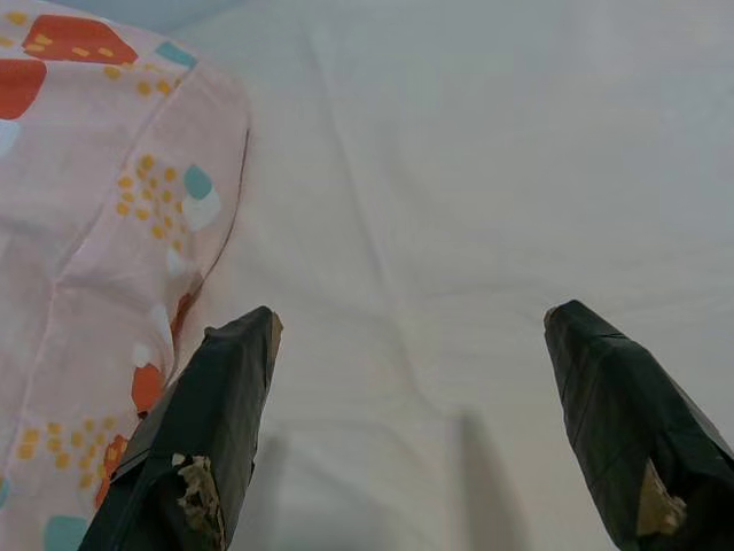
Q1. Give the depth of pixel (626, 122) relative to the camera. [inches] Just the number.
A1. 9.7

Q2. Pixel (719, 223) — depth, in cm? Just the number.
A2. 18.9

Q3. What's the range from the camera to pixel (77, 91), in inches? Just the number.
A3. 9.7

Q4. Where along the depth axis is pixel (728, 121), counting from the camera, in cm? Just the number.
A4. 22.4

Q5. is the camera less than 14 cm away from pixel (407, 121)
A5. nope

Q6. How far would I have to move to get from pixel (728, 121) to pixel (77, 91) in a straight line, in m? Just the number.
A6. 0.334

